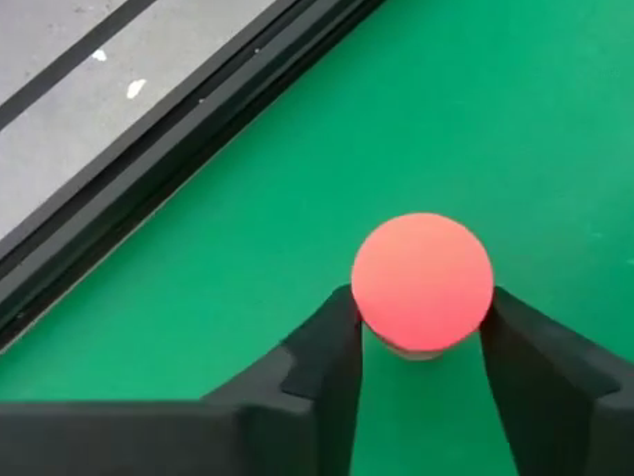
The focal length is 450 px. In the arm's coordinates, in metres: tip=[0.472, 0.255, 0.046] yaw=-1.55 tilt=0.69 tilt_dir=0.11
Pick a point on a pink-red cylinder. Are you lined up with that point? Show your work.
Pink-red cylinder: pixel (421, 281)
Spot straight below the gripper: (421, 309)
Offset right in the image ≈ 0.000 m
Offset up in the image ≈ 0.002 m
Image right, in the arm's axes = (cos(yaw), sin(yaw)) = (cos(-1.55), sin(-1.55)) = (0.021, -1.000)
Image up, in the arm's axes = (-sin(yaw), cos(yaw)) = (1.000, 0.021)
Move = offset right × image right + offset up × image up = 0.000 × (0.021, -1.000) + 0.002 × (1.000, 0.021) = (0.002, 0.000) m
Goal = tip + move = (0.472, 0.255) + (0.002, 0.000) = (0.474, 0.255) m
Distance to move = √(0.002² + 0.000²) = 0.002 m
Lined up (within 0.02 m)? 0.002 < 0.02, so yes
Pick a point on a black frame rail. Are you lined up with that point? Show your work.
Black frame rail: pixel (143, 159)
Spot straight below the gripper: (421, 309)
Offset right in the image ≈ -0.096 m
Offset up in the image ≈ 0.057 m
Image right, in the arm's axes = (cos(yaw), sin(yaw)) = (cos(-1.55), sin(-1.55)) = (0.021, -1.000)
Image up, in the arm's axes = (-sin(yaw), cos(yaw)) = (1.000, 0.021)
Move = offset right × image right + offset up × image up = -0.096 × (0.021, -1.000) + 0.057 × (1.000, 0.021) = (0.055, 0.097) m
Goal = tip + move = (0.472, 0.255) + (0.055, 0.097) = (0.527, 0.352) m
Distance to move = √(0.055² + 0.097²) = 0.112 m
Lined up (within 0.02 m)? 0.112 ≥ 0.02, so no
